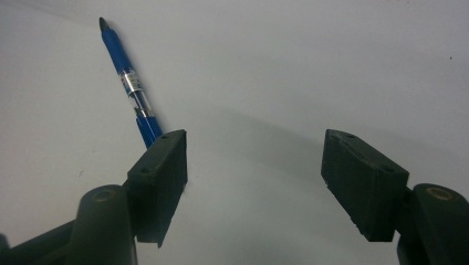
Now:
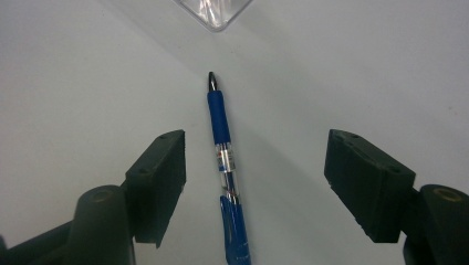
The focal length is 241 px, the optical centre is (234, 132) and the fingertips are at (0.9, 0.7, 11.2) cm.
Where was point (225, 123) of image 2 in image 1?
[122, 54]
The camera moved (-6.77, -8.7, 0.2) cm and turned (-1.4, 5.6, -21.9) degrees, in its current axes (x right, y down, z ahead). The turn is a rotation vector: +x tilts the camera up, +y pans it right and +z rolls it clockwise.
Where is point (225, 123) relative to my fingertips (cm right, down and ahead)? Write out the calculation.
In image 1: (122, 54)
Lens distortion: small
Without the rotation = (122, 54) rotated by (1.4, -5.6, 21.9) degrees = (133, 1)
Disparity in y = 1 − 123 = -122 px
Pixels from centre = 1 − 132 = -131 px
Depth = (focal length × move down − pixels from centre × move ahead) / disparity = (241 × (-8.7) − (-131) × 0.2) / (-122) = (-2096.7 − (-26.2)) / (-122) = -2070.5 / (-122) = 17.0 cm
Right of the camera = (x − centre x) × depth / focal length = (225 − 234) × 17.0 / 241 = -0.6 cm
Down from the camera = (y − centre y) × depth / focal length = (123 − 132) × 17.0 / 241 = -0.6 cm
From the fingertips = (right, down, depth) − fingertips = (-0.6, -0.6, 17.0) − (0.9, 0.7, 11.2) = (-1.5, -1.3, 5.8) cm
Between the fingers? no
